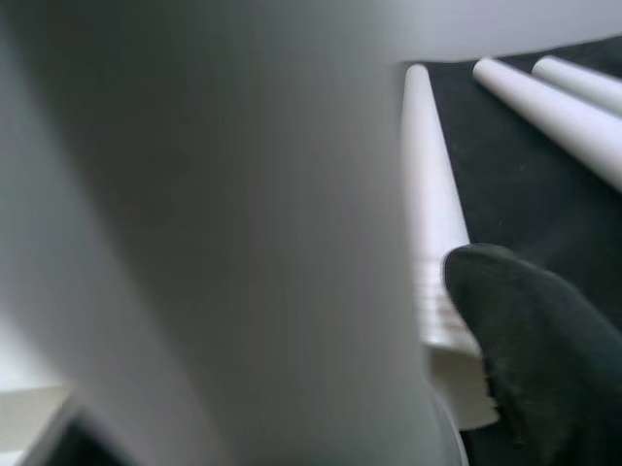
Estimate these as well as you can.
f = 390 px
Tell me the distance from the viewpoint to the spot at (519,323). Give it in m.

0.065 metres

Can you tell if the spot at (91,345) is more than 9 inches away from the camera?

Nope

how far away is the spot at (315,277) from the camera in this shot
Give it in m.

0.074 metres

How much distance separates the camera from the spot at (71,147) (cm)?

6.1 centimetres

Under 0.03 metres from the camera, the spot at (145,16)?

Nope

